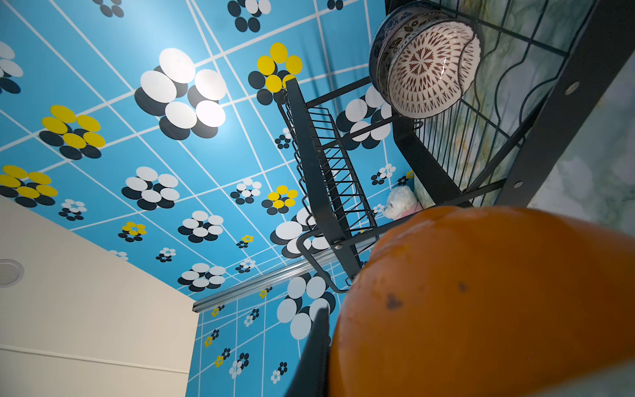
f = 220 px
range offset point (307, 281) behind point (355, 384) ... 810 mm.
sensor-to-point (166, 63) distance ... 399 mm.
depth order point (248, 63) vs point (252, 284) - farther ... Point (252, 284).
